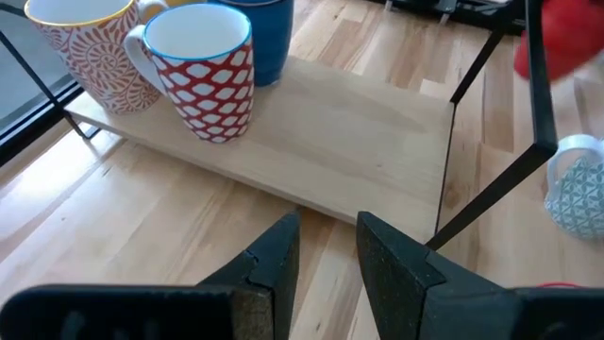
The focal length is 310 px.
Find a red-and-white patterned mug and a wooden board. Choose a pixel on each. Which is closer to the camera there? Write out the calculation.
Red-and-white patterned mug: at (195, 37), depth ≈ 25.4 cm
Wooden board: at (341, 149), depth ≈ 31.8 cm
Comparison: 25.4 < 31.8
Answer: red-and-white patterned mug
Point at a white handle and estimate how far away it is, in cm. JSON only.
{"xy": [578, 142], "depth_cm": 27.3}
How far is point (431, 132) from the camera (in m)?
0.34
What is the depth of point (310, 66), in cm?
39.8
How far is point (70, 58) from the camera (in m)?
0.26
